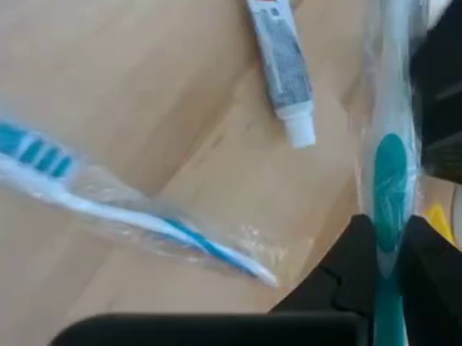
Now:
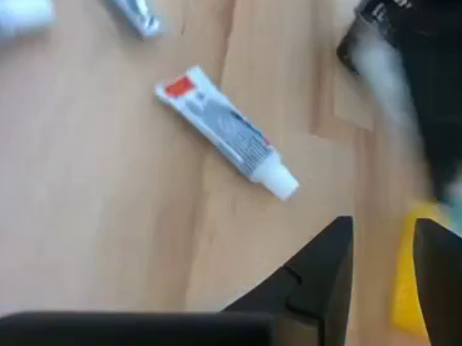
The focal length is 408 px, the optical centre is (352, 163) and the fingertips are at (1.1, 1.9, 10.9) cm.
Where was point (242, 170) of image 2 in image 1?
[275, 100]
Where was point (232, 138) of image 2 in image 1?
[283, 67]
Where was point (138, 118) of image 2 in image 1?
out of view
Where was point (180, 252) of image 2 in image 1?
[184, 140]
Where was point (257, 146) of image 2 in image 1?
[301, 86]
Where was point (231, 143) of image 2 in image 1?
[280, 69]
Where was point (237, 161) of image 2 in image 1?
[276, 89]
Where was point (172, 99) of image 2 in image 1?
out of view
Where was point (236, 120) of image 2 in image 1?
[294, 54]
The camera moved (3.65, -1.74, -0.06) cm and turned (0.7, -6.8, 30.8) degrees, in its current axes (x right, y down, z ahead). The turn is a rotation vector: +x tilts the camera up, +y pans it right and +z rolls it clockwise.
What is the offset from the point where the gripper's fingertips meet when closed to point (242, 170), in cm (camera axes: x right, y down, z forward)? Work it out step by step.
Same point in image 1: (275, 100)
Lens distortion: small
Corrected for the turn = (275, 100) rotated by (-0.7, 6.8, -30.8) degrees = (303, 141)
Parallax in x = 303 − 242 = 61 px
Pixels from centre = 303 − 352 = -49 px
Depth = (focal length × move right − pixels from centre × move ahead) / parallax = (408 × 3.65 − (-49) × (-0.06)) / 61 = (1489.2 − 2.94) / 61 = 1486.26 / 61 = 24.4 cm
Right of the camera = (x − centre x) × depth / focal length = (242 − 352) × 24.4 / 408 = -6.6 cm
Down from the camera = (y − centre y) × depth / focal length = (170 − 163) × 24.4 / 408 = 0.4 cm
Offset = (right, down, depth) − fingertips = (-6.6, 0.4, 24.4) − (1.1, 1.9, 10.9) = (-7.7, -1.5, 13.5) cm
Between the fingers? no
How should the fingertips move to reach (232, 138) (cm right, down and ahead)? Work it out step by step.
Same point in image 1: (283, 67)
Lens distortion: small
Corrected for the turn = (283, 67) rotated by (-0.7, 6.8, -30.8) degrees = (293, 109)
Parallax in x = 293 − 232 = 61 px
Pixels from centre = 293 − 352 = -59 px
Depth = (focal length × move right − pixels from centre × move ahead) / parallax = (408 × 3.65 − (-59) × (-0.06)) / 61 = (1489.2 − 3.54) / 61 = 1485.66 / 61 = 24.4 cm
Right of the camera = (x − centre x) × depth / focal length = (232 − 352) × 24.4 / 408 = -7.2 cm
Down from the camera = (y − centre y) × depth / focal length = (138 − 163) × 24.4 / 408 = -1.5 cm
Offset = (right, down, depth) − fingertips = (-7.2, -1.5, 24.4) − (1.1, 1.9, 10.9) = (-8.3, -3.4, 13.5) cm
Between the fingers? no
